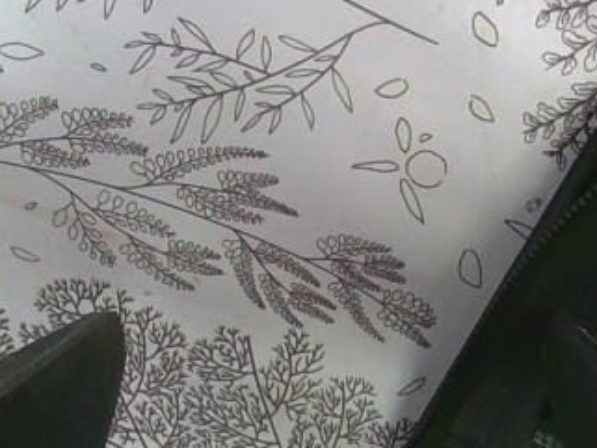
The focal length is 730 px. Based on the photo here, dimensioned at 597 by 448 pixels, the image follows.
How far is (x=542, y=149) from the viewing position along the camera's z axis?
14.4cm

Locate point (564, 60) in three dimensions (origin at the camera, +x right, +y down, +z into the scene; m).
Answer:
(0.051, -0.031, 0.138)

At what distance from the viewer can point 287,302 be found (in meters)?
0.162

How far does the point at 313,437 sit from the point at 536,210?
0.245 feet

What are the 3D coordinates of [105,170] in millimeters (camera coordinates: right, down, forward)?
(-41, -11, 157)

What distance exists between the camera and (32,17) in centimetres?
14.9

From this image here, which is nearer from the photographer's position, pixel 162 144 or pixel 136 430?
pixel 162 144

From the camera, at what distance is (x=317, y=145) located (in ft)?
0.492

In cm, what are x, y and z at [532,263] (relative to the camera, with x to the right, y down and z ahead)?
(4.5, 0.8, 13.8)

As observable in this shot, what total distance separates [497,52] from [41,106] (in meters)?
0.093

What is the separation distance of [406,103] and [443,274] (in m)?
0.038

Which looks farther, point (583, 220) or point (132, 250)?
point (132, 250)

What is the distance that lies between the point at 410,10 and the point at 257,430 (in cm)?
10.2

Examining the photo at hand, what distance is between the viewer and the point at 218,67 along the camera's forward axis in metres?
0.147

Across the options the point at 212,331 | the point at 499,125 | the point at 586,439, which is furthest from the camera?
the point at 212,331

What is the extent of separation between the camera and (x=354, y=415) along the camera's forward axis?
0.170m

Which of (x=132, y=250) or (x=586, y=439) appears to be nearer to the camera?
(x=586, y=439)

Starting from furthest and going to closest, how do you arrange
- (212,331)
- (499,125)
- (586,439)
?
1. (212,331)
2. (499,125)
3. (586,439)

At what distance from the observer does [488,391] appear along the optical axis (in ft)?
0.511

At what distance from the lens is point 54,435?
11.8cm

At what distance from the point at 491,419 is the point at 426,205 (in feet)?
0.165

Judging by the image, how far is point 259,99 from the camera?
0.486 feet

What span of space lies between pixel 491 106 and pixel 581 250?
0.033 meters
